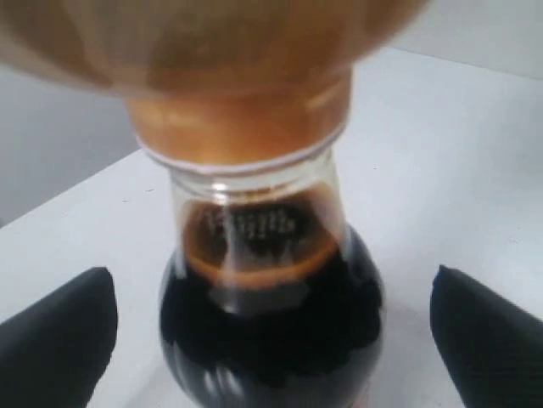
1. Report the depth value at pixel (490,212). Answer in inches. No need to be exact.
14
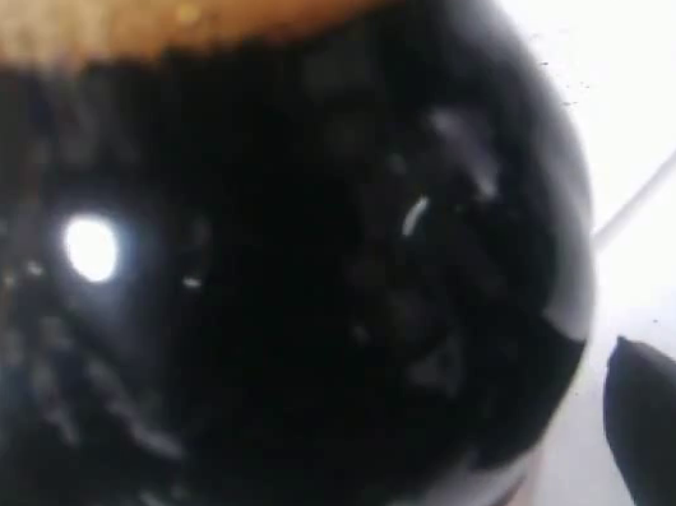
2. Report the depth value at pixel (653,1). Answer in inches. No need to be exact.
16
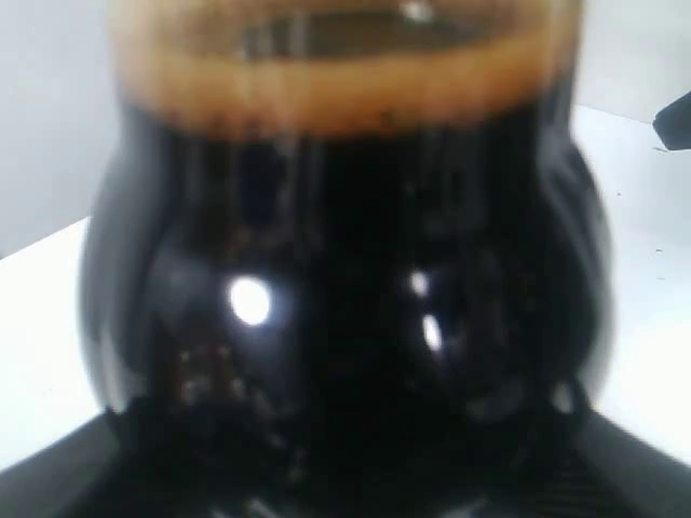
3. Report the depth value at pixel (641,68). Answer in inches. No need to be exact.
24
